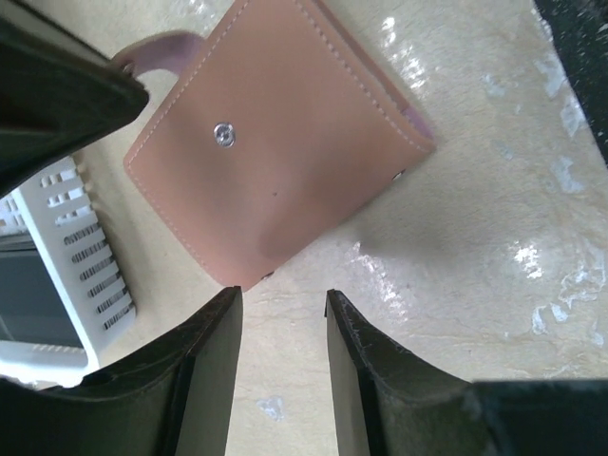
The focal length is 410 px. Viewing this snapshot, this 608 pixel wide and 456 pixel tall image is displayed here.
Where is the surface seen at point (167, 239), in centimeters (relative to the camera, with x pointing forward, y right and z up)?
(20.4, -6.8, -0.6)

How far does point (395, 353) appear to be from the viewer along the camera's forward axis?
0.284 feet

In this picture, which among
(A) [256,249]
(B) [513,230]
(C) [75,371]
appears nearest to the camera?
(B) [513,230]

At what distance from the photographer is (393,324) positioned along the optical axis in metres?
0.17

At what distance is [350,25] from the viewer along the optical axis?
13.8 cm

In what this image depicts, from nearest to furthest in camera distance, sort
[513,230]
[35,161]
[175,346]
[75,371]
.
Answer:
[175,346] < [35,161] < [513,230] < [75,371]

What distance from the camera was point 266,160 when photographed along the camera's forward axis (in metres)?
0.15

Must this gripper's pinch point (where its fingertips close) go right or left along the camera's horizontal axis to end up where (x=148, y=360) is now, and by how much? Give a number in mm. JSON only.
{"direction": "left", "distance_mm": 24}

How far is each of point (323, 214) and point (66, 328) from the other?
6.06 inches

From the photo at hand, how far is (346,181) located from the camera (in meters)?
0.14

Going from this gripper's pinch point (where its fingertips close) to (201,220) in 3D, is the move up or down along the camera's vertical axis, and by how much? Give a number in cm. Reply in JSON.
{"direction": "up", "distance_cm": 2.8}

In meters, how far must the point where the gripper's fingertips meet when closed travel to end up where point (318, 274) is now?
0.03

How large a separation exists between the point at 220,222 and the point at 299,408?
113 mm

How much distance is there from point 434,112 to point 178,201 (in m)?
0.10

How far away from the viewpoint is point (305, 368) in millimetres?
201

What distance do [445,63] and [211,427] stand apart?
126mm

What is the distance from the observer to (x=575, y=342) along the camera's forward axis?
0.486 ft

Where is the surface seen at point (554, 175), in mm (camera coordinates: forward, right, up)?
(131, 81, 17)

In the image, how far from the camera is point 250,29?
13.3 cm

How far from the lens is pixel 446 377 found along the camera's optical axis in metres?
0.07

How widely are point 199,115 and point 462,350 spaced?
0.14m

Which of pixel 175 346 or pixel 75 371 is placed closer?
pixel 175 346

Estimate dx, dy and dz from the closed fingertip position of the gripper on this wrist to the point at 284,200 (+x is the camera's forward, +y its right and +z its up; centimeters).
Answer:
(0.2, 0.1, 3.5)

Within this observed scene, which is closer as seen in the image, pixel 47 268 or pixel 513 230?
pixel 513 230

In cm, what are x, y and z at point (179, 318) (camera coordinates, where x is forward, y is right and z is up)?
(22.3, -6.8, -5.0)
